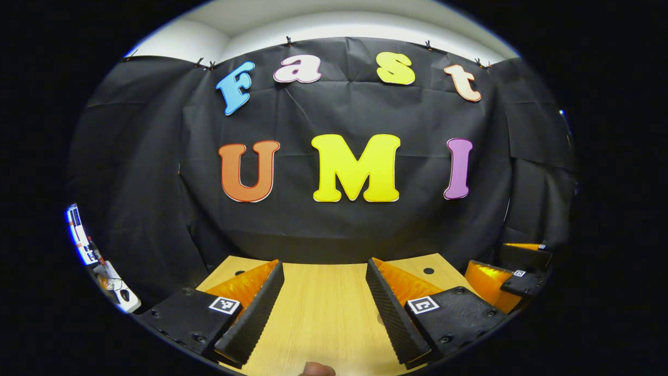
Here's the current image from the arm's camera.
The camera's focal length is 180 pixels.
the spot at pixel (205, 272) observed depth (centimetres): 64
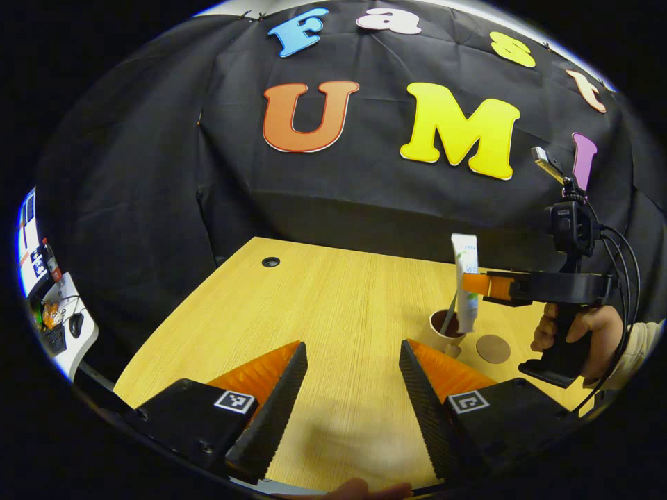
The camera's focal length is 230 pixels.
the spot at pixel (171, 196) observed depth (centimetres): 52
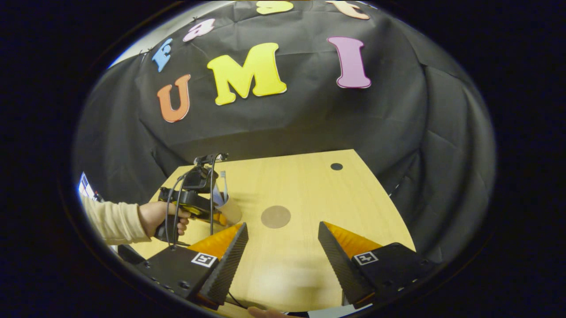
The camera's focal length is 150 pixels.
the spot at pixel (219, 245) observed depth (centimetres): 9
